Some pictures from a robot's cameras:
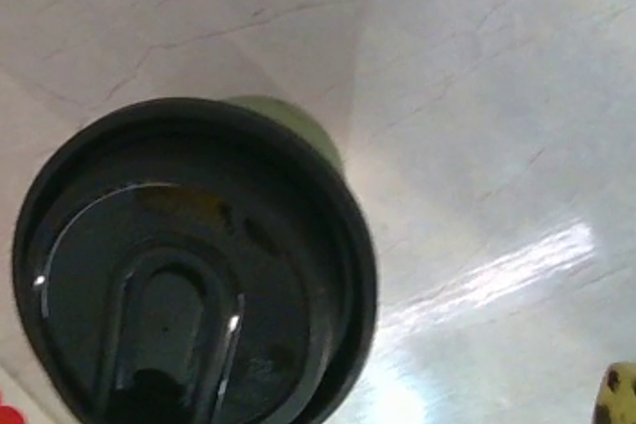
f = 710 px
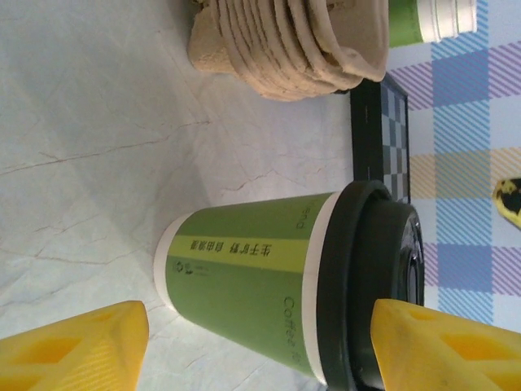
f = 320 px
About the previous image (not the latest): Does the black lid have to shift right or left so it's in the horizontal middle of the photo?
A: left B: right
B
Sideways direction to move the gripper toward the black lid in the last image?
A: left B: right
B
